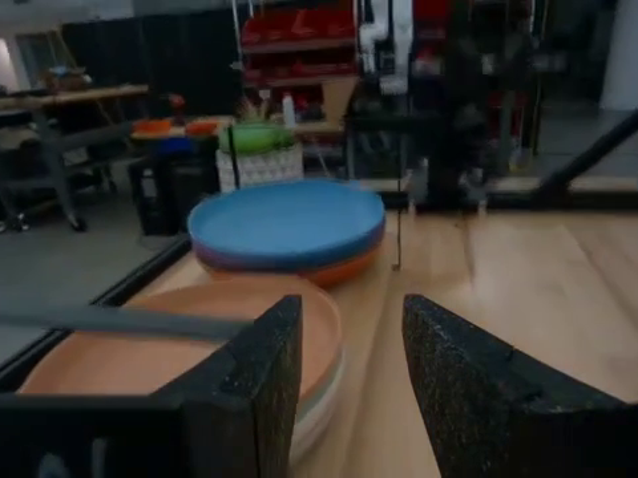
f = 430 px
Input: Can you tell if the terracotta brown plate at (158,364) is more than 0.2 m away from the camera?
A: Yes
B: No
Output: A
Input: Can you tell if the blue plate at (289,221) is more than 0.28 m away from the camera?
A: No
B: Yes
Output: B
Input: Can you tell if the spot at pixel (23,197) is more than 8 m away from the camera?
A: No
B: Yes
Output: A
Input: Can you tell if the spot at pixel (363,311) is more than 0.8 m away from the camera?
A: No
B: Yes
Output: A
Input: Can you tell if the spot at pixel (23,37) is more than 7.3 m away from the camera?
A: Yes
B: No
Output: B
